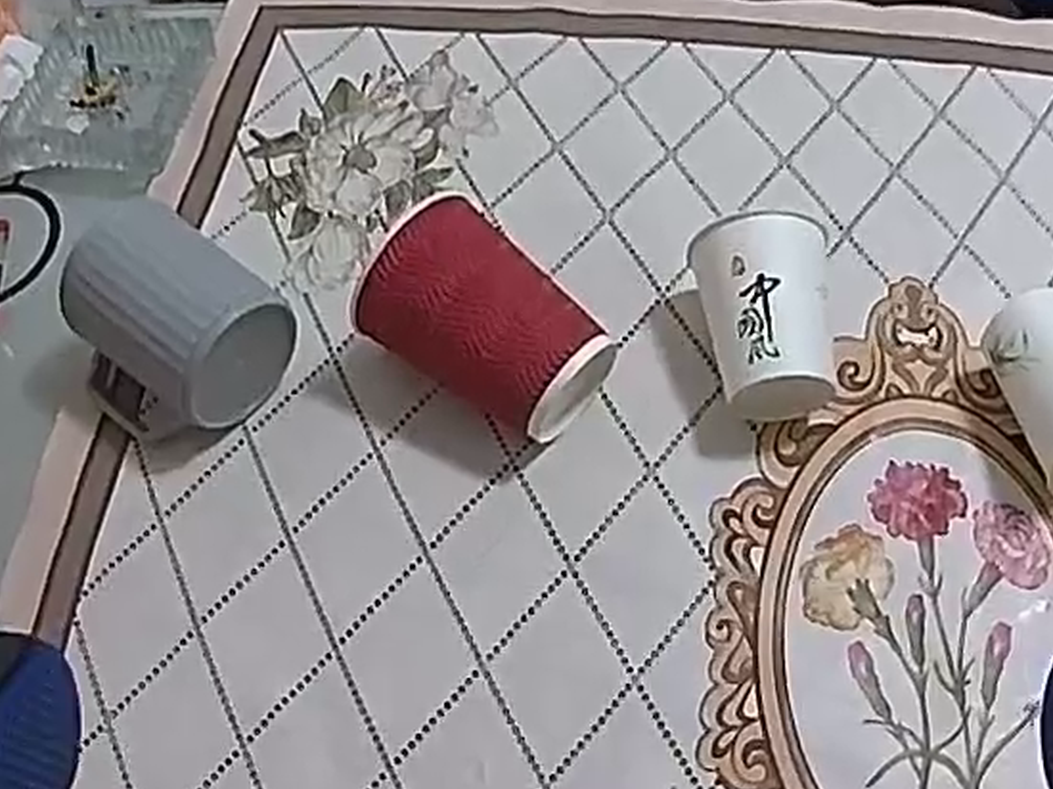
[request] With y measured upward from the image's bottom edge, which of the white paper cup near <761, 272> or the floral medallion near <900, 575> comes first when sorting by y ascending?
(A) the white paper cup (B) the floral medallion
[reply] (B)
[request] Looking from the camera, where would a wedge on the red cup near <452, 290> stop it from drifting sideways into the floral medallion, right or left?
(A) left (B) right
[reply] (B)
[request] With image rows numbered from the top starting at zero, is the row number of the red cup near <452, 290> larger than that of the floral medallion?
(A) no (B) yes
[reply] (A)
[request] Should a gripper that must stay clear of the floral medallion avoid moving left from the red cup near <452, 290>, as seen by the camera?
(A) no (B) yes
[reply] (A)
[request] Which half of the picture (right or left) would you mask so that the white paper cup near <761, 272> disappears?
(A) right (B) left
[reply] (A)
